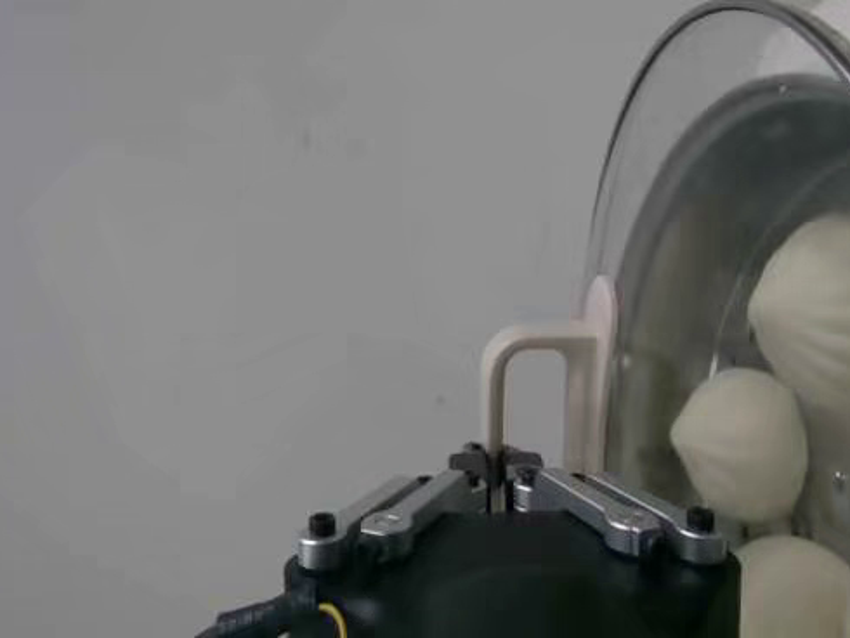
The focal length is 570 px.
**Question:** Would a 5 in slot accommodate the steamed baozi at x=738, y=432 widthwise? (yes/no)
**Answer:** Yes.

